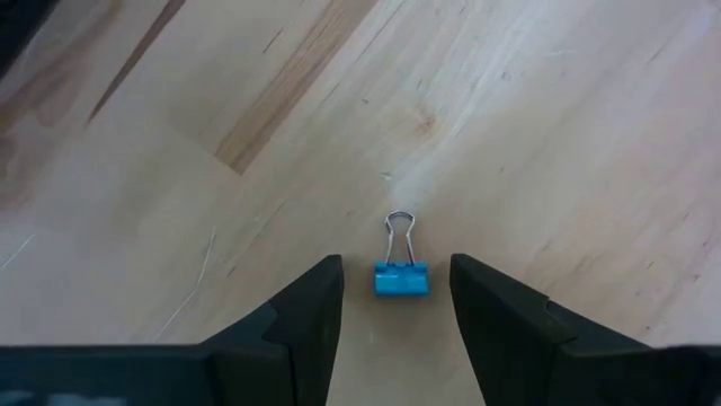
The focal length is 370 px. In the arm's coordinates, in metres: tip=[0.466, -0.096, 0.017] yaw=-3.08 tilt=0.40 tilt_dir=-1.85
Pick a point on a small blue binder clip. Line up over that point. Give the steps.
Small blue binder clip: pixel (399, 277)
Spot straight below the gripper: (395, 269)
Gap right in the picture ≈ 0.001 m
Gap up in the picture ≈ -0.002 m
Picture right, in the arm's axes = (cos(yaw), sin(yaw)) = (cos(-3.08), sin(-3.08)) = (-0.998, -0.062)
Picture up, in the arm's axes = (-sin(yaw), cos(yaw)) = (0.062, -0.998)
Move = gap right × picture right + gap up × picture up = 0.001 × (-0.998, -0.062) + (-0.002) × (0.062, -0.998) = (-0.001, 0.002) m
Goal = tip + move = (0.466, -0.096) + (-0.001, 0.002) = (0.465, -0.094) m
Distance to move = √((-0.001)² + 0.002²) = 0.002 m
Lined up before the move (within 0.02 m)? 0.002 < 0.02, so yes
